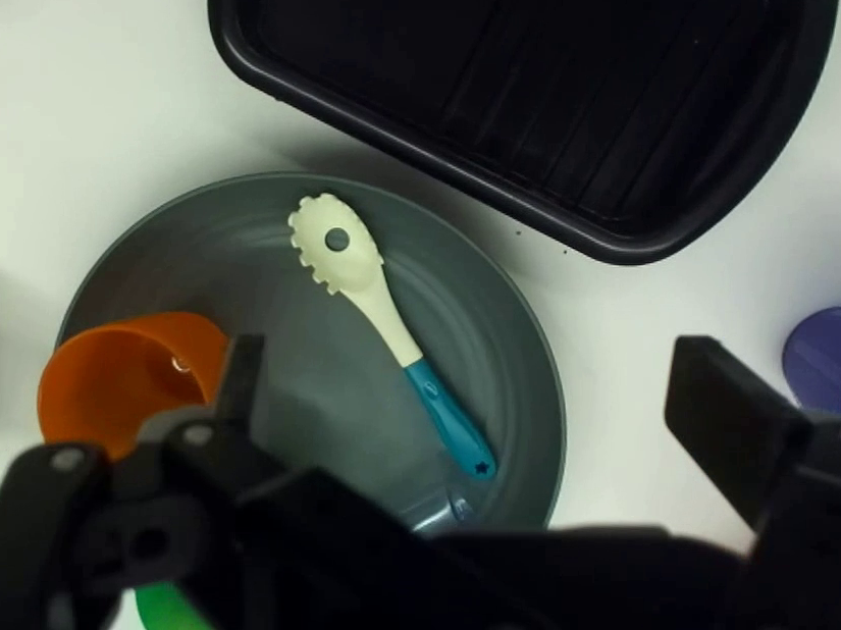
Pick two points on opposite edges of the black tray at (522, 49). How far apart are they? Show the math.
True size ≈ 23.9 cm
Edges: (244, 81), (818, 81)
Size in pixels = 818 - 244 = 574 px
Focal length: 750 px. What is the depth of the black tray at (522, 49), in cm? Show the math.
Distance from the camera = focal length * true size / size in pixels = 750 * 23.9 / 574 = 31.2 cm
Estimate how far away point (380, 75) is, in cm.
35.2
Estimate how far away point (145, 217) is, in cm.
34.6
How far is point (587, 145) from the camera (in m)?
0.344
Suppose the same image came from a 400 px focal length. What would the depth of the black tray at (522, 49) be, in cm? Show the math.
Distance from the camera = focal length * true size / size in pixels = 400 * 23.9 / 574 = 16.7 cm
